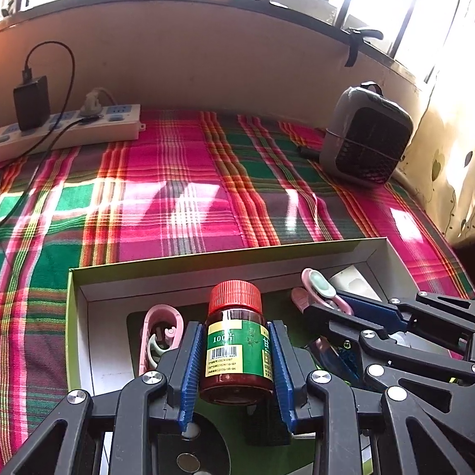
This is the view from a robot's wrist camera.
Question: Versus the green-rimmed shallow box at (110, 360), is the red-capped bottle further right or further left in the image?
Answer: Right.

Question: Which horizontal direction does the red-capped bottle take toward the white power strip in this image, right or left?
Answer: Left.

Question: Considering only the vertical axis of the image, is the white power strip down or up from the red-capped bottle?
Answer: Up.

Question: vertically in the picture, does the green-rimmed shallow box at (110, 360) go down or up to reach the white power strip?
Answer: Up.

